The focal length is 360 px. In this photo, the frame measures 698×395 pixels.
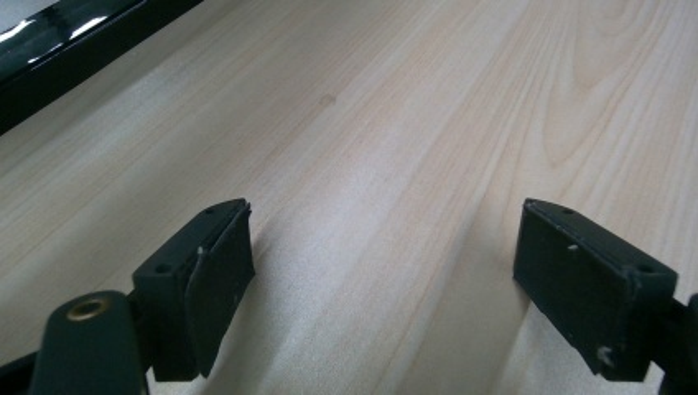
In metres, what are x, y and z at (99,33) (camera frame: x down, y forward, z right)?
(-0.065, 0.140, -0.099)

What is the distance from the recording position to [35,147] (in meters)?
0.125

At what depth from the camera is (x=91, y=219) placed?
0.370ft

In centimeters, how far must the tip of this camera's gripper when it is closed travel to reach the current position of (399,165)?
2.4

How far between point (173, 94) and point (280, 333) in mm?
100

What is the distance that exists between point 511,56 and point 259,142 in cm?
11.3

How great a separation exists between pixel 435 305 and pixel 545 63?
11.7 cm

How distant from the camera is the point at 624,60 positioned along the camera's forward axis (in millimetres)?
154

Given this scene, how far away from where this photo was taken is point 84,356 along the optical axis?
0.050 metres

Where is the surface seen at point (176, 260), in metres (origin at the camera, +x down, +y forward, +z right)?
(0.012, 0.065, -0.032)

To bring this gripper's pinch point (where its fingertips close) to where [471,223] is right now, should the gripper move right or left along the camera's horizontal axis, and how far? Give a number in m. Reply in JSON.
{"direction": "right", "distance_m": 0.030}

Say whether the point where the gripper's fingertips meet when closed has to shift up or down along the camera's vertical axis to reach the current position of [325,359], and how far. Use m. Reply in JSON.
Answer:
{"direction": "down", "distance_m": 0.036}

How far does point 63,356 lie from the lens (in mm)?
50

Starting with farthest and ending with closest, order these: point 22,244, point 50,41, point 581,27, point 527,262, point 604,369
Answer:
point 581,27 → point 50,41 → point 22,244 → point 527,262 → point 604,369

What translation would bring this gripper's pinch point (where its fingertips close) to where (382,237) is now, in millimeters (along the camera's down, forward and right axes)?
(5, -1, 1)

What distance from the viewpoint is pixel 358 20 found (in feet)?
0.531

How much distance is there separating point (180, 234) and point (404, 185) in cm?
7.3

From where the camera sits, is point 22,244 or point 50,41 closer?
point 22,244

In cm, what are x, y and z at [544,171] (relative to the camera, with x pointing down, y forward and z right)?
(-0.9, 12.5, 6.9)

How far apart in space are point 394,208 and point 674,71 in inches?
5.50

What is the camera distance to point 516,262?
0.105 meters

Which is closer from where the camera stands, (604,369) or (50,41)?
(604,369)

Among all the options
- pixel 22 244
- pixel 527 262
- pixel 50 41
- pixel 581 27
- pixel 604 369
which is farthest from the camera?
pixel 581 27

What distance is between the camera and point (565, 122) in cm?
13.6

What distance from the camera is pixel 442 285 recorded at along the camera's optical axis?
0.106 metres

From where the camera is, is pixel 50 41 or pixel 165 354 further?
pixel 50 41

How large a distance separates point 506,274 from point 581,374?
3.1 cm
